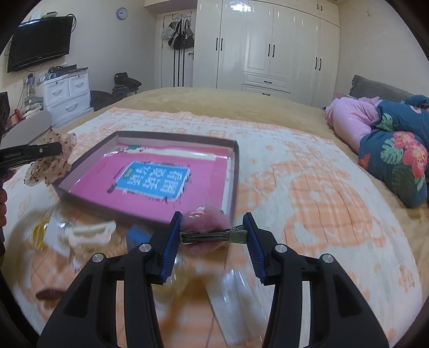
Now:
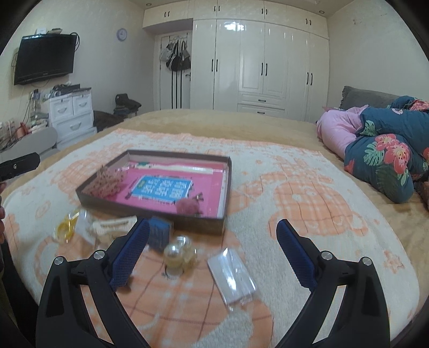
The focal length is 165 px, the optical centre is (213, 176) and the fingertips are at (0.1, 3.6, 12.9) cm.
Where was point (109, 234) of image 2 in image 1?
[83, 246]
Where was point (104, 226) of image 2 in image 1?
[77, 234]
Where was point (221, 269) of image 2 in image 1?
[222, 299]
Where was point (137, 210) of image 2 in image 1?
[115, 212]
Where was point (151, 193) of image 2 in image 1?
[138, 186]
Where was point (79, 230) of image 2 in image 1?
[49, 238]
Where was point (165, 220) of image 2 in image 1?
[148, 231]
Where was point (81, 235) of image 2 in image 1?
[50, 245]
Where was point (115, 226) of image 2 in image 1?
[89, 234]
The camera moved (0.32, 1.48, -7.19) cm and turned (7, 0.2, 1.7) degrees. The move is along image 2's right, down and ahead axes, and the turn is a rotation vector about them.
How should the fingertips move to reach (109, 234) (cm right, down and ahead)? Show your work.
Match in image 1: (83, 246)
Lens distortion: too large to triangulate
Estimated depth ≈ 19.0 cm
Right of the camera ≈ -14.7 cm
Down from the camera ≈ 8.3 cm
From the fingertips = (right, down, depth) − fingertips = (-14.7, 8.3, 19.0) − (0.1, 3.6, 12.9) = (-14.8, 4.7, 6.1) cm
If I closed now, would that point be between the fingertips? no
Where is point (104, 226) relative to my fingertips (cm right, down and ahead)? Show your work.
Match in image 1: (77, 234)
Lens distortion: too large to triangulate
Estimated depth ≈ 20.3 cm
Right of the camera ≈ -16.5 cm
Down from the camera ≈ 7.6 cm
From the fingertips = (right, down, depth) − fingertips = (-16.5, 7.6, 20.3) − (0.1, 3.6, 12.9) = (-16.6, 4.0, 7.4) cm
If I closed now, would that point be between the fingertips? no
